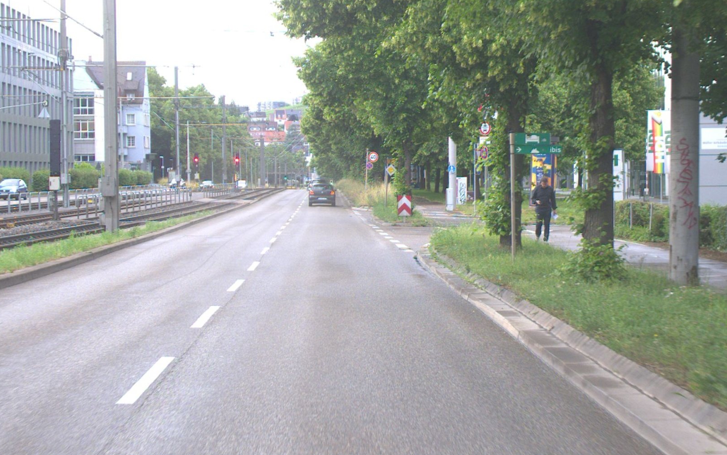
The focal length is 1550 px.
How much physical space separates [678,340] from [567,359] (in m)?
1.00

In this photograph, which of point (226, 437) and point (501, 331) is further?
point (501, 331)

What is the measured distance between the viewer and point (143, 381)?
12211 mm

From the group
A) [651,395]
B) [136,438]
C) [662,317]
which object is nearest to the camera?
[136,438]

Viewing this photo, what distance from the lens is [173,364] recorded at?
44.0 feet

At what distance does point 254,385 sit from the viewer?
12.2 metres

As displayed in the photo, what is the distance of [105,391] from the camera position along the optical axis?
11.6m

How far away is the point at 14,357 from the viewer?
45.0ft

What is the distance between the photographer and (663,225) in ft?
133

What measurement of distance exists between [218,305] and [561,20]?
552cm

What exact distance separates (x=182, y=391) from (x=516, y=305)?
796 cm

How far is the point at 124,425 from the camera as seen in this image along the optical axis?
397 inches

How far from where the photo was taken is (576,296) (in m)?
17.5

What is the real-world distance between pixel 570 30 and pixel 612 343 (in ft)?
20.2

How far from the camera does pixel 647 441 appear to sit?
9.57 m

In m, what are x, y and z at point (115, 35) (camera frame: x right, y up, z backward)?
(-6.56, 5.05, -40.79)

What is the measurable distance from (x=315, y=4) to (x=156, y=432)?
64.5 feet

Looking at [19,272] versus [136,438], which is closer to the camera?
[136,438]

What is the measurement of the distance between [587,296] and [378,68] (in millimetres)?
42990

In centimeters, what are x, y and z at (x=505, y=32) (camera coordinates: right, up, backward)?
(246, 335, -2689)

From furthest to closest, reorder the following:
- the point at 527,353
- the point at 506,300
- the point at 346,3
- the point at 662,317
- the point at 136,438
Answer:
1. the point at 346,3
2. the point at 506,300
3. the point at 662,317
4. the point at 527,353
5. the point at 136,438

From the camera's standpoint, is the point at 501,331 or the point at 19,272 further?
the point at 19,272

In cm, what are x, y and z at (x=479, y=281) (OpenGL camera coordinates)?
(181, -84, -2416)
